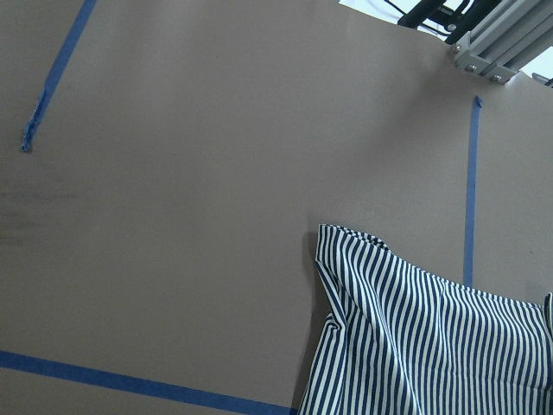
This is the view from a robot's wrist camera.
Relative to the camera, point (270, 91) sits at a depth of 381 mm.
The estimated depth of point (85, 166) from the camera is 318 mm.
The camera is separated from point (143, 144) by 335 mm.
